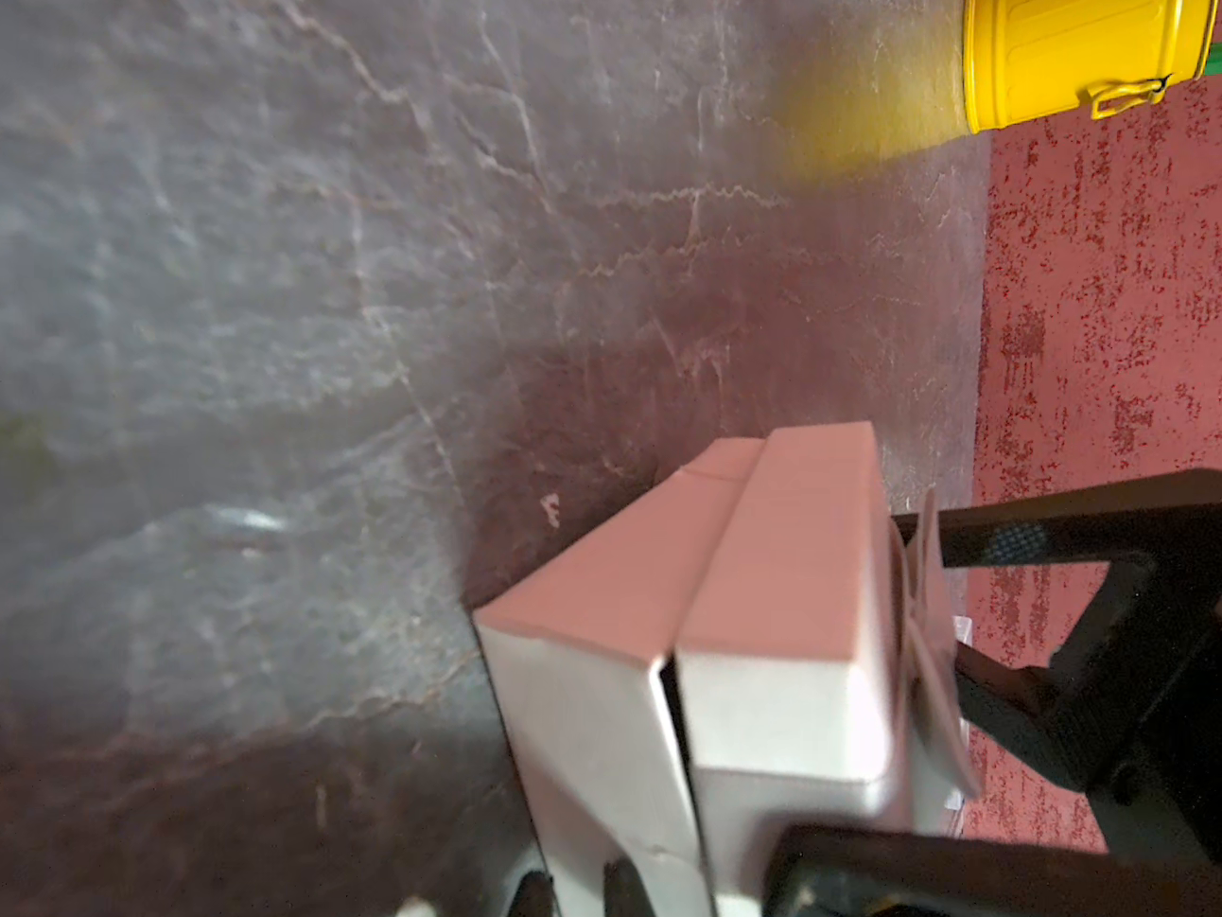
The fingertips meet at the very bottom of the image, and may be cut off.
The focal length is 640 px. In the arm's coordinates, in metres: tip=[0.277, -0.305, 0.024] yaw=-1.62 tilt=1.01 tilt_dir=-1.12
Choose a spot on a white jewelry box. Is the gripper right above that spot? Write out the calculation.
White jewelry box: at (593, 680)
Spot straight below the gripper: (582, 898)
Gap right in the picture: about -0.011 m
Gap up in the picture: about 0.035 m
Picture right, in the arm's axes = (cos(yaw), sin(yaw)) = (cos(-1.62), sin(-1.62)) = (-0.049, -0.999)
Picture up, in the arm's axes = (-sin(yaw), cos(yaw)) = (0.999, -0.049)
Move = gap right * picture right + gap up * picture up = -0.011 * (-0.049, -0.999) + 0.035 * (0.999, -0.049) = (0.036, 0.009) m
Goal = tip + move = (0.277, -0.305) + (0.036, 0.009) = (0.313, -0.296) m
Length of the move = sqrt(0.036^2 + 0.009^2) = 0.037 m
Lined up (within 0.02 m)? 0.037 >= 0.02, so no
